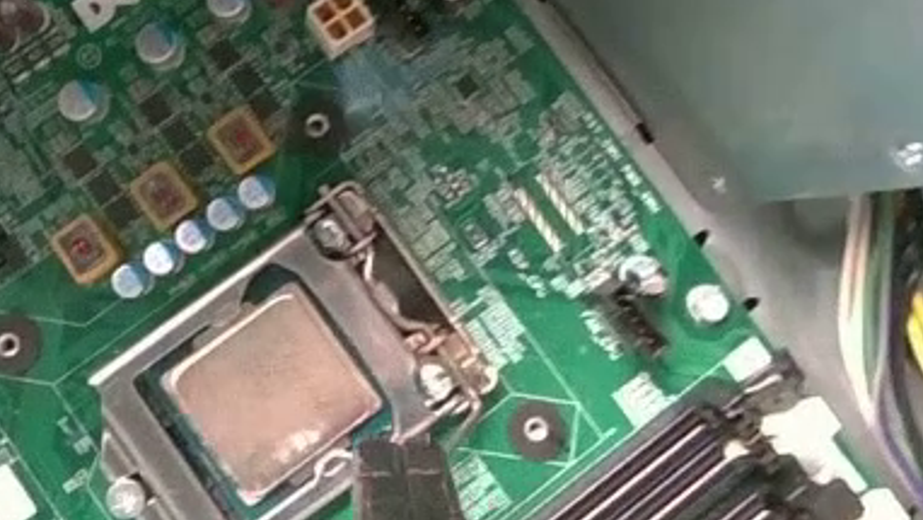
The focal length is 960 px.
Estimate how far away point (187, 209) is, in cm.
18.7
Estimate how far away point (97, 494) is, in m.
0.19
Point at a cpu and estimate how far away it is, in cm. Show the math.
Location: (262, 393)
Edges: (203, 444), (341, 342)
Size in the image = √((341 - 203)² + (444 - 342)²) = 172 px
Real size ≈ 3.3 cm
Depth = focal length · real size / size in the image = 960 · 3.3 / 172 = 18.4 cm
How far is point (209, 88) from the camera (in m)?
0.20
